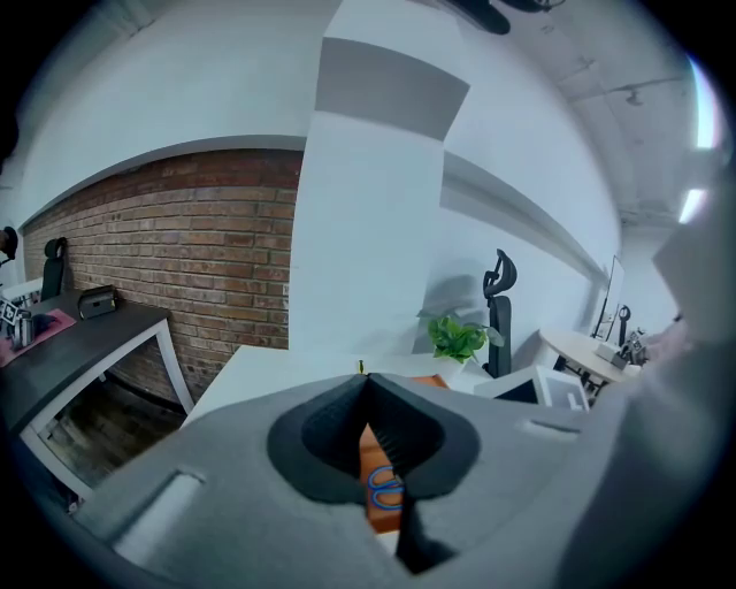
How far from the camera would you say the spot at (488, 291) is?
0.568 m

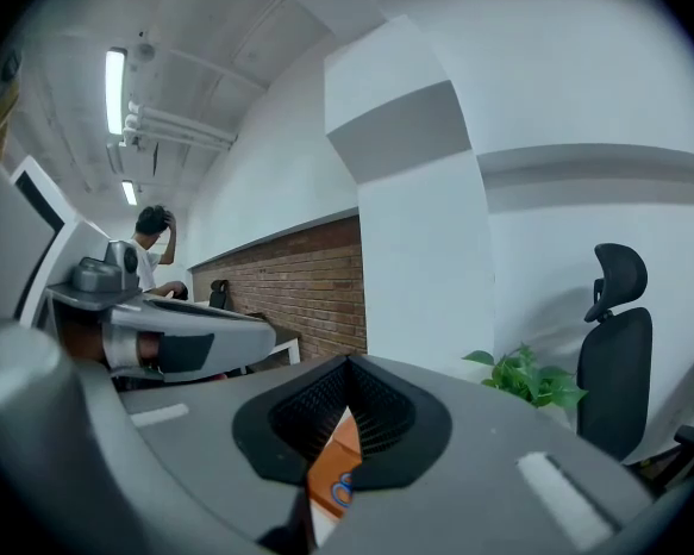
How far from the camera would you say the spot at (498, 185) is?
0.478 m

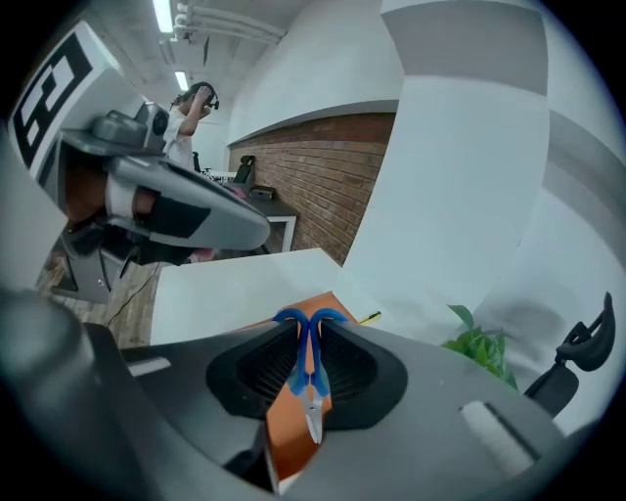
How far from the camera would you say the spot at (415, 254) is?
0.355 m

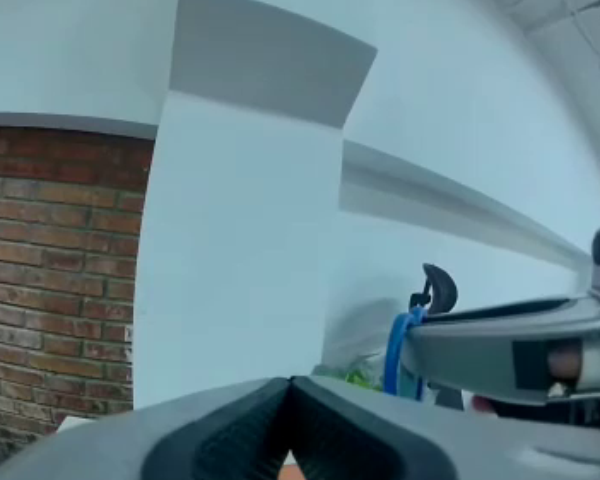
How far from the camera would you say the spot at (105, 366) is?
0.569 m

